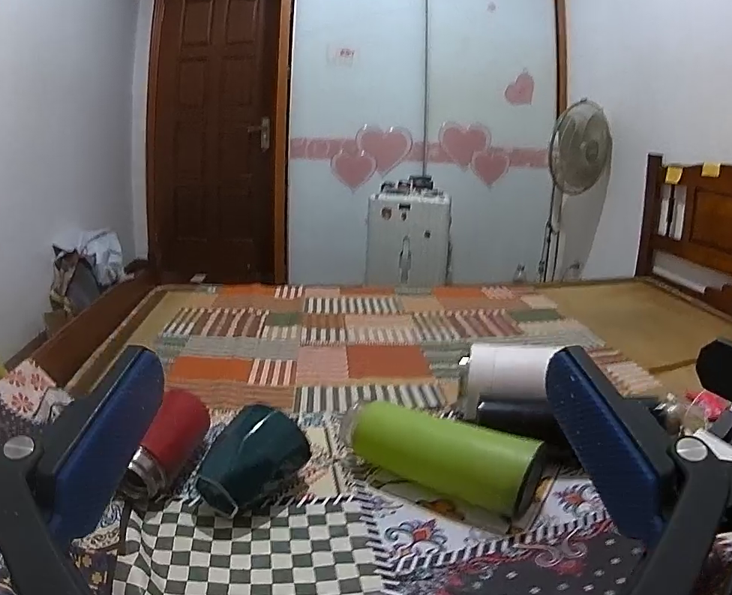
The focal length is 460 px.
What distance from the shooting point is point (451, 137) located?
7.376 ft

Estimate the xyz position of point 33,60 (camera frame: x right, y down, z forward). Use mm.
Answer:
(-1336, -874, 1294)

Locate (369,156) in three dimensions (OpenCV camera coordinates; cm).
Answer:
(1.8, -70.5, 224.0)

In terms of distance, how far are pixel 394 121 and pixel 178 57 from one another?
1.511 metres

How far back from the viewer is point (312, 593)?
268 millimetres

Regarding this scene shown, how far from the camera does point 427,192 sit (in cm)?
203.3

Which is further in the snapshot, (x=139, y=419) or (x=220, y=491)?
(x=220, y=491)

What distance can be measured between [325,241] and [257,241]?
0.733 metres

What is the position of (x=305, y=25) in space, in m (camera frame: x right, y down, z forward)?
(-0.302, -1.343, 1.995)

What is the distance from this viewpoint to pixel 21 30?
45.29 inches

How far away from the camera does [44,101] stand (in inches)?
57.37

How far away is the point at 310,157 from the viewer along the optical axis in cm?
221.4

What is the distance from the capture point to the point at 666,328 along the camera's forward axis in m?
1.187

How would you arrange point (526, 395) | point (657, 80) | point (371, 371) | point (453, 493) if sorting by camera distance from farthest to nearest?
1. point (657, 80)
2. point (371, 371)
3. point (526, 395)
4. point (453, 493)

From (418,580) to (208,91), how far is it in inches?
114.62

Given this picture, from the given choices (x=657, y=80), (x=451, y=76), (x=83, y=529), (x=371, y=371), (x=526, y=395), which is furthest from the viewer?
(x=451, y=76)

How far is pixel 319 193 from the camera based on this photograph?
227.3 cm

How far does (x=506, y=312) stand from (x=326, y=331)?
1.825 feet

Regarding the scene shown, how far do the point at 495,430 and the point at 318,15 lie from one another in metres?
2.225

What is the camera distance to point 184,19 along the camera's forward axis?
239.1cm

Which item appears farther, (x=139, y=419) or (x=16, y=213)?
(x=16, y=213)

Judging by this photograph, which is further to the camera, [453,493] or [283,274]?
[283,274]

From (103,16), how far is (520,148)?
241.4 centimetres
